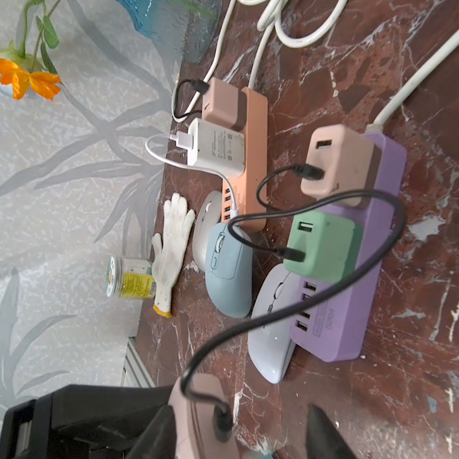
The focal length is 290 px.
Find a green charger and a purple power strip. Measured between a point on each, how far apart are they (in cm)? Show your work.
Green charger: pixel (320, 251), depth ≈ 17.6 cm
Purple power strip: pixel (346, 315), depth ≈ 20.4 cm
Difference in the image plane ≈ 5.0 cm
Depth difference = 20.4 - 17.6 = 2.8 cm
Straight-line distance = √(difference in the image plane² + depth difference²) = √(5.0² + 2.8²) = 5.7 cm
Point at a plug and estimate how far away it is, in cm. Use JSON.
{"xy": [224, 424], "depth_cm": 11.4}
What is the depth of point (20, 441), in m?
0.144
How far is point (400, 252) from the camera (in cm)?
20.8
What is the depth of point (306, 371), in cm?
26.4
